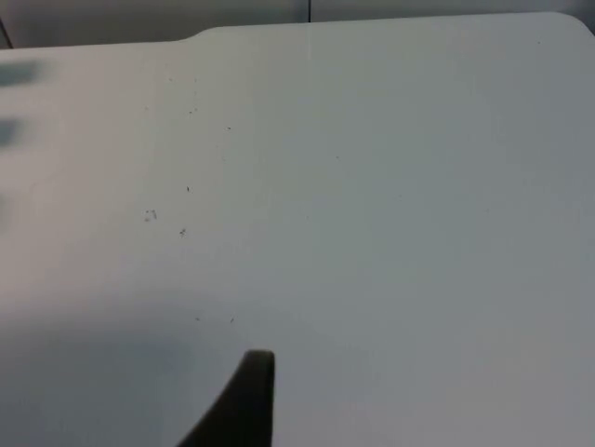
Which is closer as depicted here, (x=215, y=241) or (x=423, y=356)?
(x=423, y=356)

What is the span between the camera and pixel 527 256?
0.481 m

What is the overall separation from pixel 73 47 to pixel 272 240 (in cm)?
40.4

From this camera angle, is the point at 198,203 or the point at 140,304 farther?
the point at 198,203

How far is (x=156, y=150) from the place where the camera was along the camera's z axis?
577 mm

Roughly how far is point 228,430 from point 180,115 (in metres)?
0.567

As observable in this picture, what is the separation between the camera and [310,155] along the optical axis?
22.43 inches

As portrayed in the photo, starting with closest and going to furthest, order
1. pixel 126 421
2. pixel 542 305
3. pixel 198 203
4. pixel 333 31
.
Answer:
pixel 126 421 → pixel 542 305 → pixel 198 203 → pixel 333 31

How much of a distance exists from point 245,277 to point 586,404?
0.266m

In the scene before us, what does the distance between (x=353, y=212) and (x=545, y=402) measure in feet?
0.719

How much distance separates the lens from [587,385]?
1.321ft

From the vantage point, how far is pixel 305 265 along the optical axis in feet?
1.564

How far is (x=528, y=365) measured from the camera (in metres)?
0.413

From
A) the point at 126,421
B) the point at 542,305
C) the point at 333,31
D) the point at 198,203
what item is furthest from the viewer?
the point at 333,31

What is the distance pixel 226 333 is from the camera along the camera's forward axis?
434 millimetres

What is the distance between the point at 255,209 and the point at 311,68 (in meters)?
0.240

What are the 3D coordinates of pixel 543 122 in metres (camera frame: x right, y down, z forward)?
(0.260, -0.124, 0.602)

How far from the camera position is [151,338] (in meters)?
0.432

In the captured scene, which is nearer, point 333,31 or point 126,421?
point 126,421

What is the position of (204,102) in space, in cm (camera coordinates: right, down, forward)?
(-10.1, -15.2, 62.9)

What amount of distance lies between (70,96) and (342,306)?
0.405m

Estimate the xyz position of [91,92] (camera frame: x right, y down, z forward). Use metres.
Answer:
(-0.230, -0.166, 0.642)

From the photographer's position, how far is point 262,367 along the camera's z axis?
107 millimetres
